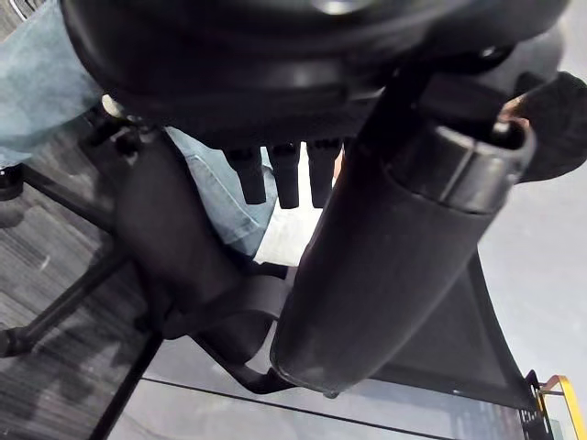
the camera and the point at <526, 406> more than 0.25 metres apart?

Yes

the camera and the point at <64, 70> more than 0.19 metres apart?

Yes

the camera and the point at <430, 165> more than 0.071 metres apart?

No

the camera and the point at <197, 406> more than 0.55 metres apart?

Yes

the camera and the point at <295, 360> more than 0.032 metres apart?

Yes

the camera and the point at <39, 352> more than 0.3 metres apart?

Yes

